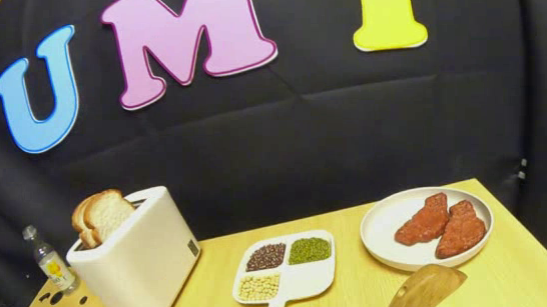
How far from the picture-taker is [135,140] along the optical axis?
679mm

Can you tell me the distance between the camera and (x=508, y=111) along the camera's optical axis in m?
0.66

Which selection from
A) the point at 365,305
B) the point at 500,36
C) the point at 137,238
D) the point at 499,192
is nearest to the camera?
the point at 365,305

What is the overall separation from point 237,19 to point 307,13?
0.14 m

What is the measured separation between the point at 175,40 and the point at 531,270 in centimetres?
76.1

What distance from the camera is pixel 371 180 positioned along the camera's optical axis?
2.322 ft

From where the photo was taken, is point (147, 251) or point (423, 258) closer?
point (423, 258)

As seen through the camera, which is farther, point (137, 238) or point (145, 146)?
point (145, 146)

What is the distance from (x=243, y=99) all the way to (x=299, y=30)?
192mm

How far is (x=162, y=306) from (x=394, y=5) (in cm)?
77.3

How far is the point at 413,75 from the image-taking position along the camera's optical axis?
0.64 metres

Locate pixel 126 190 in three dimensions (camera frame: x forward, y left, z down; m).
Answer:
(0.713, 0.360, 0.082)

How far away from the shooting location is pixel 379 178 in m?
0.71

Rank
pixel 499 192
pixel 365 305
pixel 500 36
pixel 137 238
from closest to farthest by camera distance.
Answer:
pixel 365 305, pixel 137 238, pixel 500 36, pixel 499 192

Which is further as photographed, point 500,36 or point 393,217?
point 500,36

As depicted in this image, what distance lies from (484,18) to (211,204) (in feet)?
2.65

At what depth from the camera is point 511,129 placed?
2.197 feet

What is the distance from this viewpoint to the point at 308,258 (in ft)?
1.52

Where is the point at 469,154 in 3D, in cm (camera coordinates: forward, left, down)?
(69.0, -47.9, -1.0)

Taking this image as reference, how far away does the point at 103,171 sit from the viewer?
2.284 ft

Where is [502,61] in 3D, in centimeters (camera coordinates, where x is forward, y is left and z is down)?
(61.6, -52.9, -28.7)

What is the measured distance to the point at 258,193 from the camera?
0.71 metres

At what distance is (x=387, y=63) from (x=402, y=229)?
0.40 metres
